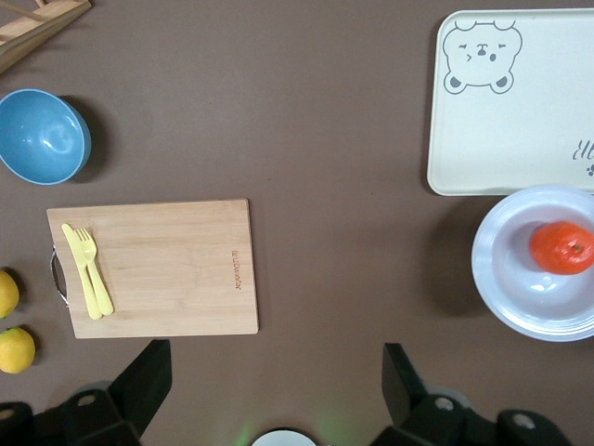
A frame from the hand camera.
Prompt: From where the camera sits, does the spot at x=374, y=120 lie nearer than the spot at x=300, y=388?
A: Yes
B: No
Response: A

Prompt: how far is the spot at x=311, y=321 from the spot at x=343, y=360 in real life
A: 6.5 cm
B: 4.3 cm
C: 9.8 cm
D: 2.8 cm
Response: C

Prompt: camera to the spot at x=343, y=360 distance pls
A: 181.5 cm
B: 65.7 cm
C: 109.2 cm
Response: B

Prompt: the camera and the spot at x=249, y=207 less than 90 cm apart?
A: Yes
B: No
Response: A

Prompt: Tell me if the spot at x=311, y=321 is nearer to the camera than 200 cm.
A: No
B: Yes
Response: B

